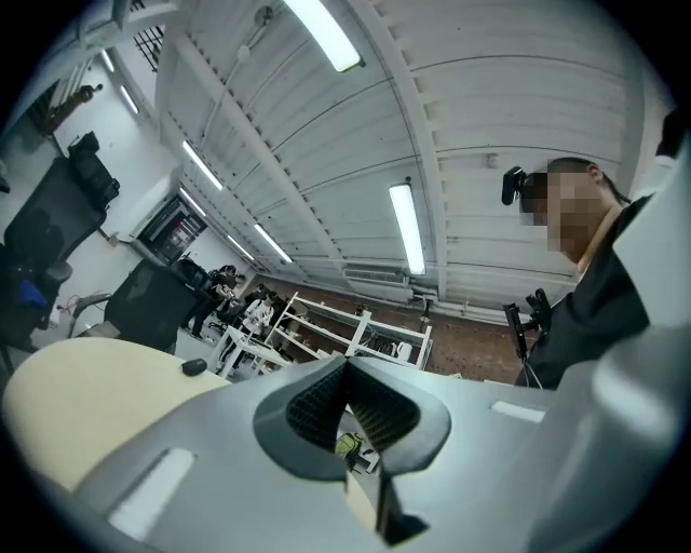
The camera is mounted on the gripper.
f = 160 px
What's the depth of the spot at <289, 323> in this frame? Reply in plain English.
Roughly 3.81 m from the viewpoint.
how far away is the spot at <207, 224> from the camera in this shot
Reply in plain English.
Around 4.37 m.
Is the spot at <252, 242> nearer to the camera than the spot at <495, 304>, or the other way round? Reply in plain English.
The spot at <495, 304> is nearer the lens.
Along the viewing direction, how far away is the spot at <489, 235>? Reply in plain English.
That's 1.40 m.
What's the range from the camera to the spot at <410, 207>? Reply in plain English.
The spot at <410, 207> sits about 1.30 m away.
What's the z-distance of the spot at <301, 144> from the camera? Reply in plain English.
Maybe 1.55 m.
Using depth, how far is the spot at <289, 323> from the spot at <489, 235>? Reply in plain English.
About 4.11 m apart.
